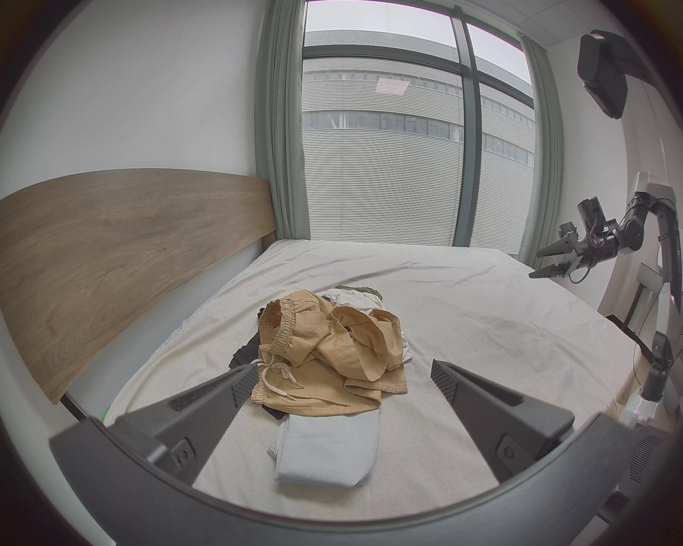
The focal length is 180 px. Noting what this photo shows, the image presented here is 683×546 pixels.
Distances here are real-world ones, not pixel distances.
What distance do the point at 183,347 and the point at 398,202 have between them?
1.585 metres

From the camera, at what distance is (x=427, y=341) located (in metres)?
0.461

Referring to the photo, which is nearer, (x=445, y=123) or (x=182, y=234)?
(x=182, y=234)

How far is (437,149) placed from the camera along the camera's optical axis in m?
1.248

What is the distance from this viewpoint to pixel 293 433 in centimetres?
22.5

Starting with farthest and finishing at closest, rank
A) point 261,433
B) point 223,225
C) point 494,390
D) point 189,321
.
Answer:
point 223,225
point 189,321
point 261,433
point 494,390

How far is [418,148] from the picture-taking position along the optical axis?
125.6 cm

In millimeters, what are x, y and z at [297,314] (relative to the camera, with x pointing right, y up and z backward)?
(-86, -81, -356)

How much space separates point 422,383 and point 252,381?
1.282 ft

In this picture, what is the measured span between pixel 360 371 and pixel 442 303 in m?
0.467

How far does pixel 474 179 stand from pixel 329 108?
51.29 inches

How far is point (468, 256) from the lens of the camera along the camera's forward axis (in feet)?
3.776

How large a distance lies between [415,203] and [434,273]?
83.8 centimetres

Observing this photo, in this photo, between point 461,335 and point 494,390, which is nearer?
point 494,390

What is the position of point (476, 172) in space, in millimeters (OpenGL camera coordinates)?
(1112, 833, -1180)

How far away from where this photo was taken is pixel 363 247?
4.159ft

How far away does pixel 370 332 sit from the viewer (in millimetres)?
400

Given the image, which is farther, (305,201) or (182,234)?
(305,201)

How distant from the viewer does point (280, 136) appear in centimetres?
106.1

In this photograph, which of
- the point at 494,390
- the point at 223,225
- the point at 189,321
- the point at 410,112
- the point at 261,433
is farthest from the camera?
the point at 410,112

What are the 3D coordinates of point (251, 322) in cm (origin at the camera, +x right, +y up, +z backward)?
(-26.6, -14.6, -50.9)

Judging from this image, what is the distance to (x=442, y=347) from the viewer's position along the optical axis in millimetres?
436

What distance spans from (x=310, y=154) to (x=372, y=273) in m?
1.114
